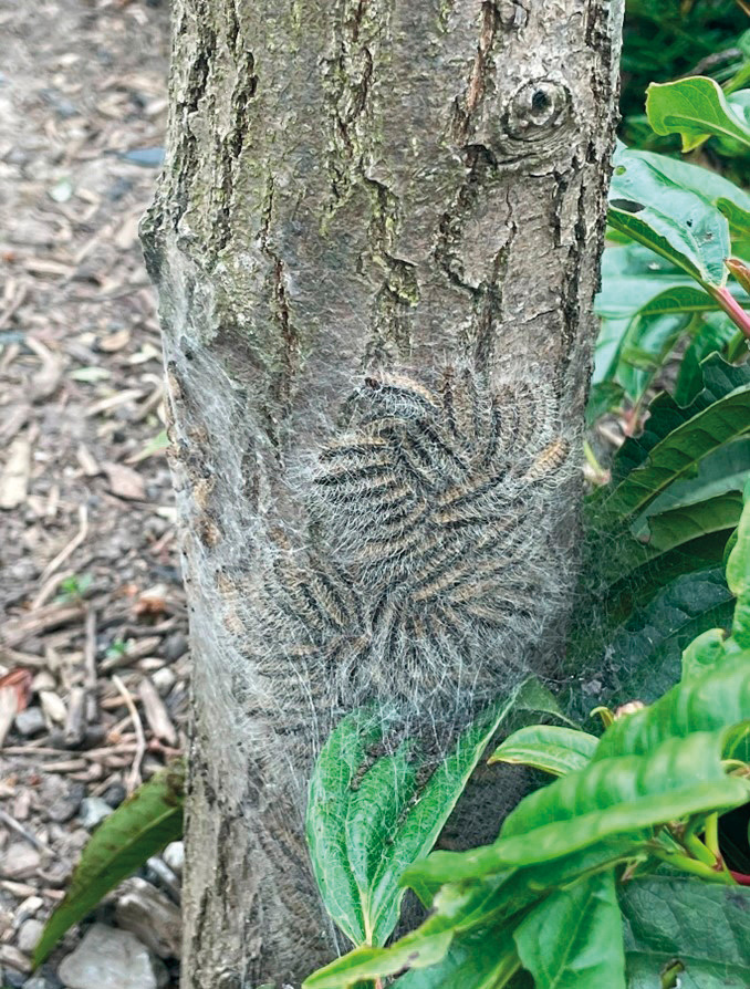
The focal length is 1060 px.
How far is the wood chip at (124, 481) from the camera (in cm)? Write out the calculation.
Edges: (102, 464), (145, 499)
True size ~ 4.3 cm
Size in pixels = sqrt((145 - 102)**2 + (499 - 464)**2) = 55 px
Distance from the camera = focal length * true size / size in pixels = 1060 * 4.3 / 55 = 82.9 cm
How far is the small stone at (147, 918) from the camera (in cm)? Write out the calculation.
Edges: (118, 891), (181, 940)
True size ~ 4.1 cm
Size in pixels = sqrt((181 - 118)**2 + (940 - 891)**2) = 80 px
Distance from the camera = focal length * true size / size in pixels = 1060 * 4.1 / 80 = 54.3 cm
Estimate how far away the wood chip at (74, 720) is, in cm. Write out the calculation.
Edges: (77, 686), (74, 746)
True size ~ 3.7 cm
Size in pixels = sqrt((77 - 74)**2 + (746 - 686)**2) = 60 px
Distance from the camera = focal length * true size / size in pixels = 1060 * 3.7 / 60 = 65.4 cm
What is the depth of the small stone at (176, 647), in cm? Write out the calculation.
Edges: (174, 633), (174, 662)
True size ~ 1.9 cm
Size in pixels = 662 - 633 = 29 px
Distance from the camera = focal length * true size / size in pixels = 1060 * 1.9 / 29 = 69.4 cm
